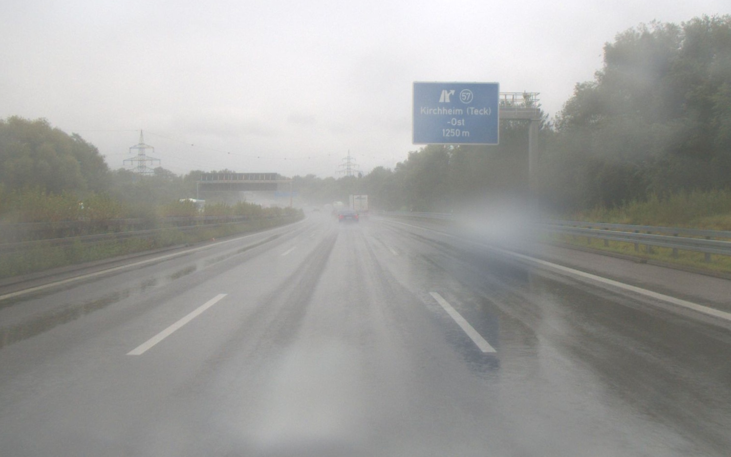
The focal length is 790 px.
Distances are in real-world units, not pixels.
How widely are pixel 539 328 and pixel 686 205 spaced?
18295 millimetres

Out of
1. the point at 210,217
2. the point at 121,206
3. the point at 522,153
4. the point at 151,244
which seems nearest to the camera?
the point at 121,206

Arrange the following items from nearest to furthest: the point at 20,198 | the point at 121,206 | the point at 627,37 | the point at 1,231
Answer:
1. the point at 1,231
2. the point at 20,198
3. the point at 121,206
4. the point at 627,37

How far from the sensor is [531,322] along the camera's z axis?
4970 cm

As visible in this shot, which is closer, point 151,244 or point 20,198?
point 20,198

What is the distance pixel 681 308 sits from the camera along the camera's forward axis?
40.9ft

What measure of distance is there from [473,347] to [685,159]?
17.7 meters

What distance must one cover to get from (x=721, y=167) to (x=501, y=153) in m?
13.9

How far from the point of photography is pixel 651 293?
14264 millimetres

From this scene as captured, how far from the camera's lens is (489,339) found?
5006cm

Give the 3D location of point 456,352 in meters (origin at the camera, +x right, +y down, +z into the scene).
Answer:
(5.76, 7.45, 49.92)

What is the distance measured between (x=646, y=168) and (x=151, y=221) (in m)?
34.8

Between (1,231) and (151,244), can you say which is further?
(151,244)

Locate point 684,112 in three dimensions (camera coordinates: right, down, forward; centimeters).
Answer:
(2287, -791, 5620)

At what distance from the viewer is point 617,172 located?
2226 inches

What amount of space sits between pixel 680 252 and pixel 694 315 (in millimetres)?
11199

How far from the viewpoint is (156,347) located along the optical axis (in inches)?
350

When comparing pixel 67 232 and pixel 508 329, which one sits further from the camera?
pixel 508 329

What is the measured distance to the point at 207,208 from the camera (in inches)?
1717

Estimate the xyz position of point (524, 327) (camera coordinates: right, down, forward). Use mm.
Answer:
(9973, 5933, 49719)

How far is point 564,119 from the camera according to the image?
160 ft

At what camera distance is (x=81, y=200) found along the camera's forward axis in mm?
22634

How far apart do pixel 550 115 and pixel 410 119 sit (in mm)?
8673
